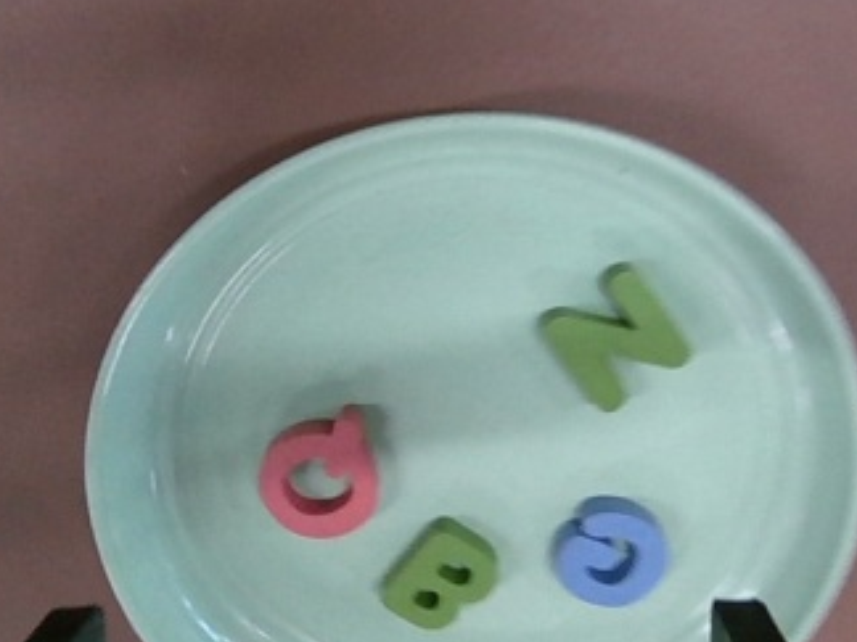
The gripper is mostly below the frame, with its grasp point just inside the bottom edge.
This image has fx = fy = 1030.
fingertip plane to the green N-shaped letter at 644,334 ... 10.2 centimeters
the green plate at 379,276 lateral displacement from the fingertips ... left by 1.3 centimeters
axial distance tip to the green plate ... 10.4 centimeters
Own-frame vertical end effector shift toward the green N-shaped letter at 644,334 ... up
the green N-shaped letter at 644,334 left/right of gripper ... right
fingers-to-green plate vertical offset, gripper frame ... up by 4.1 centimeters
